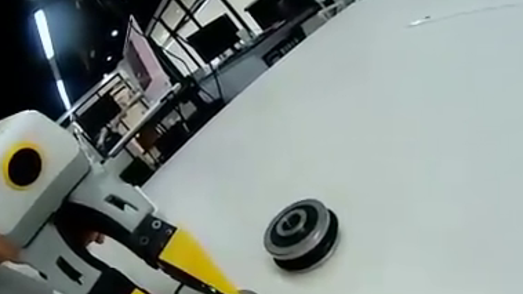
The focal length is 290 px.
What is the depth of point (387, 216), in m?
0.141
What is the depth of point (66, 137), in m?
0.161
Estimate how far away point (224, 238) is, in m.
0.242
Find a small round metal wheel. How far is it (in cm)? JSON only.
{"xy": [300, 240], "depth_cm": 15.0}
